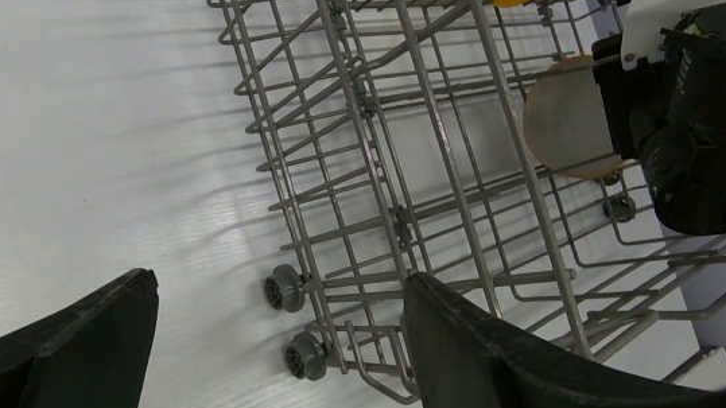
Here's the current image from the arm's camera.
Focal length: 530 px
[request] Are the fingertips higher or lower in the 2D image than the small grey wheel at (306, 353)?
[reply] higher
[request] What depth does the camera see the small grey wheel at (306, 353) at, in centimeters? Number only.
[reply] 37.0
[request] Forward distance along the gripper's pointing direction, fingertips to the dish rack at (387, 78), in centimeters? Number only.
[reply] 32.8
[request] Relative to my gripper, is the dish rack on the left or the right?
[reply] right
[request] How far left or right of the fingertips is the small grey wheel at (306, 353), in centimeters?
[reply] right by 0.9
